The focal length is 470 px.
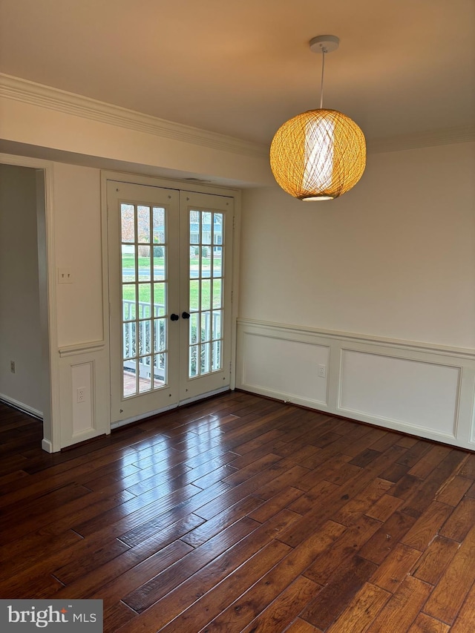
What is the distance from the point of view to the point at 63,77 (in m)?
2.60

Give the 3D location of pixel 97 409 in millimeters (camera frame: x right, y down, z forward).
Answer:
(-1165, 773, 3881)

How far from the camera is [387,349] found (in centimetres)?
416

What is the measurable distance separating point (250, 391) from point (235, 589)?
304cm

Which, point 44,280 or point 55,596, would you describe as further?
point 44,280

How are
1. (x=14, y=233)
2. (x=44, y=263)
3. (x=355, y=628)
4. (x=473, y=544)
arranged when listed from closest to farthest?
1. (x=355, y=628)
2. (x=473, y=544)
3. (x=44, y=263)
4. (x=14, y=233)

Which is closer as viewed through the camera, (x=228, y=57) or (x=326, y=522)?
(x=228, y=57)

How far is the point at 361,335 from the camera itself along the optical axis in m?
4.32

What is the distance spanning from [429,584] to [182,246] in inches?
129

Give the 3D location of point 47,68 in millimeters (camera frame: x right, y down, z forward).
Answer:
(-1008, -1318, 2477)

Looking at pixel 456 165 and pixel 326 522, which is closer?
pixel 326 522

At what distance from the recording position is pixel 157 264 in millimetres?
4234

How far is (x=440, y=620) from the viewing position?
2.07 metres

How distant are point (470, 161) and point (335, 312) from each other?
1692 millimetres

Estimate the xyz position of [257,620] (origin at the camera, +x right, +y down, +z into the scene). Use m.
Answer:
(0.09, 1.33, 2.04)

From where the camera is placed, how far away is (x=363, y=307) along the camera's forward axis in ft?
14.1

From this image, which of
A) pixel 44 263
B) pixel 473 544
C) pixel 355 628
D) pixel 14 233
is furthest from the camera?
pixel 14 233

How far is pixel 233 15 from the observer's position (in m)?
1.89

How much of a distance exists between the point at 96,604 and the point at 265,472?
154cm

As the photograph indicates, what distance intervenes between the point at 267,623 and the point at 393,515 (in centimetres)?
119

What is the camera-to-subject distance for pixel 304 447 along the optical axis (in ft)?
12.6

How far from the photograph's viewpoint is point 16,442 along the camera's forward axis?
373cm

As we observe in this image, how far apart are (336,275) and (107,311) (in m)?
2.13
